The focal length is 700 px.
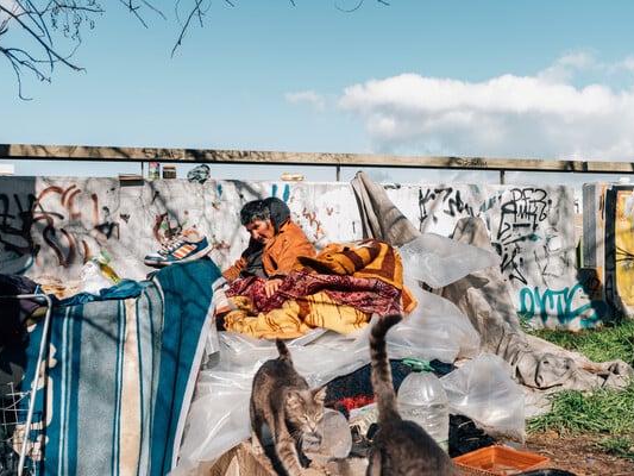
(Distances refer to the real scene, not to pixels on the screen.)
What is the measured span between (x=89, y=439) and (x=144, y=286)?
34.2 inches

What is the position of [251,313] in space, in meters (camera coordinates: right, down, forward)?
(-0.48, 0.55, 5.10)

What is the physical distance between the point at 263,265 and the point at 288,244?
37 cm

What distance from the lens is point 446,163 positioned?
878cm

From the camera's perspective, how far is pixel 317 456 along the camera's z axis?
3.62m

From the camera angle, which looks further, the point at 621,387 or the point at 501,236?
the point at 501,236

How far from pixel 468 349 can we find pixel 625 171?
17.8 feet

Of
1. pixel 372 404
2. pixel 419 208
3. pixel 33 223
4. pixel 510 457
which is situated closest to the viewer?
pixel 510 457

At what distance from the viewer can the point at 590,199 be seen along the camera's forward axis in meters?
9.51

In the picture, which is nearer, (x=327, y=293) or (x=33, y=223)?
(x=327, y=293)

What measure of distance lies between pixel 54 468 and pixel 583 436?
134 inches

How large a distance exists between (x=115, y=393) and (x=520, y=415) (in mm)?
2366

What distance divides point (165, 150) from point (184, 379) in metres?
4.18

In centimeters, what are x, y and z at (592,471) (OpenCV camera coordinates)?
(162, 137, 405)

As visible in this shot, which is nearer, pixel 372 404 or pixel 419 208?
pixel 372 404

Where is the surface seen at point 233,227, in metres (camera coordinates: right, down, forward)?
(-0.95, -0.12, 8.01)

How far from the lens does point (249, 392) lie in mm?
4267

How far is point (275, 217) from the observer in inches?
229

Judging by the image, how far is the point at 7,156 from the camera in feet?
24.2

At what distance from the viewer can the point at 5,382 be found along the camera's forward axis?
139 inches

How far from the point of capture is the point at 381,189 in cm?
812

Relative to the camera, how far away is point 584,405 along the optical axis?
199 inches

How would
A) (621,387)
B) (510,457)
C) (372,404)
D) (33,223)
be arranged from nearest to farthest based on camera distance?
(510,457) → (372,404) → (621,387) → (33,223)
